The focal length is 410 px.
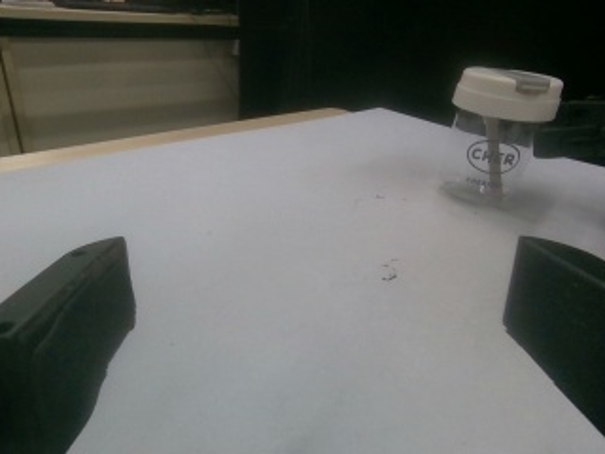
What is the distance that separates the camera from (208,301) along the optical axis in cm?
23.5

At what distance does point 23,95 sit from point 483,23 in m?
1.345

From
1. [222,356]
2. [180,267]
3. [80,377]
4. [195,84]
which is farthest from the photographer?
[195,84]

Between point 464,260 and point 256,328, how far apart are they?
0.171m

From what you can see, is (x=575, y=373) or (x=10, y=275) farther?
(x=10, y=275)

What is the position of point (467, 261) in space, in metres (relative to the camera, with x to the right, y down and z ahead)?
(0.120, 0.026, 0.306)

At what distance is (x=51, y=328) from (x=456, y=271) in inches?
10.83

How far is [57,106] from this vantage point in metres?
1.367

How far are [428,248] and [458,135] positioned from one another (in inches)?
5.08

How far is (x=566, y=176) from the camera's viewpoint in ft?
1.640

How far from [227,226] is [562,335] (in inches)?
10.13

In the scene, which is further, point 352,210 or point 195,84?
point 195,84

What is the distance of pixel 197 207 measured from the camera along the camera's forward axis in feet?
1.105

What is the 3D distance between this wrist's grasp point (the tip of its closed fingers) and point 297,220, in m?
0.220

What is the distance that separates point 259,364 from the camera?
0.653 feet

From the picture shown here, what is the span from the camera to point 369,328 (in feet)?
0.758

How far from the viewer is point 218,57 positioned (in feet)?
5.753

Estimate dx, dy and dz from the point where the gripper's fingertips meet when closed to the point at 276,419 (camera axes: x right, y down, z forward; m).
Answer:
(-0.014, 0.074, 0.061)

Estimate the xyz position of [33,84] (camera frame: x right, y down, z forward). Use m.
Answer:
(-0.881, -0.467, 1.281)

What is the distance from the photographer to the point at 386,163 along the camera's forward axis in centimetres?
48.0

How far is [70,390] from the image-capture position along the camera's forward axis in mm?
66

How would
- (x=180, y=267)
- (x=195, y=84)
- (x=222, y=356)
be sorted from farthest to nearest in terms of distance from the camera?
(x=195, y=84)
(x=180, y=267)
(x=222, y=356)

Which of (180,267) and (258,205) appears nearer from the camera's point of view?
(180,267)

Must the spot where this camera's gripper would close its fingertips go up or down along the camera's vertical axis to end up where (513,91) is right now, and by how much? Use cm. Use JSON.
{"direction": "up", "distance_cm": 11.6}

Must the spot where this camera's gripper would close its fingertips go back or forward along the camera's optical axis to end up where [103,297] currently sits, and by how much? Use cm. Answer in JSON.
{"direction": "back", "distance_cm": 3.6}

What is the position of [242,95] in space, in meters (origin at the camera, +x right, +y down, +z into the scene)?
(-0.259, -0.565, 1.752)

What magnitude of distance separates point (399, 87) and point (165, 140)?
28.29 inches
